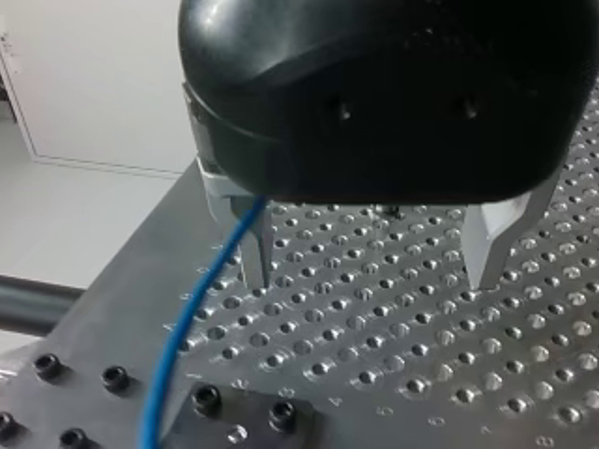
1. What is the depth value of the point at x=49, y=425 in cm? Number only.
22.1
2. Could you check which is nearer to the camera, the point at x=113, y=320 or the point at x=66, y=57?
point at x=113, y=320
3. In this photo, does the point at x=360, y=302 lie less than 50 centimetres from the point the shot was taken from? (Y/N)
Y
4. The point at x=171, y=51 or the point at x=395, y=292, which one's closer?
point at x=395, y=292
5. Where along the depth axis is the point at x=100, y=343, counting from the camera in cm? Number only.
25.5
